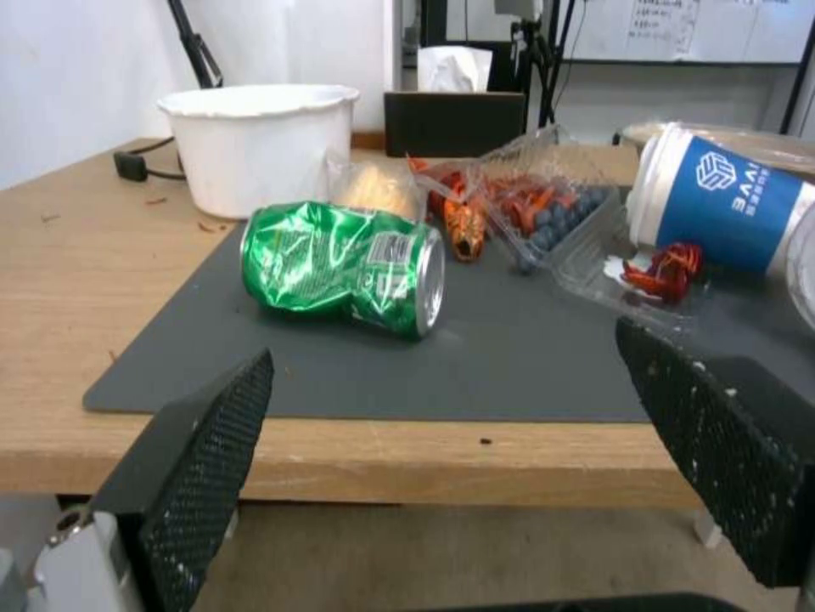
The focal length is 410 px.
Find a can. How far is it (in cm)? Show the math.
Position in the image: (315, 257)
Edge pixels: (241, 242), (443, 283)
Apparent size = sqrt((443 - 241)^2 + (283 - 242)^2) = 206 px
True size ≈ 14.5 cm
Distance from the camera = focal length * true size / apparent size = 410 * 14.5 / 206 = 28.9 cm
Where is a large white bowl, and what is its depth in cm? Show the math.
Position in the image: (253, 141)
Edge pixels: (181, 156), (349, 144)
Apparent size = sqrt((349 - 181)^2 + (156 - 144)^2) = 168 px
True size ≈ 18.1 cm
Distance from the camera = focal length * true size / apparent size = 410 * 18.1 / 168 = 44.2 cm
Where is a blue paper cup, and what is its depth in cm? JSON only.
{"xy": [700, 194], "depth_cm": 33.5}
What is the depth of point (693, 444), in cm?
8.7
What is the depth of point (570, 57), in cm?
230.5
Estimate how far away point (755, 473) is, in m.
0.072
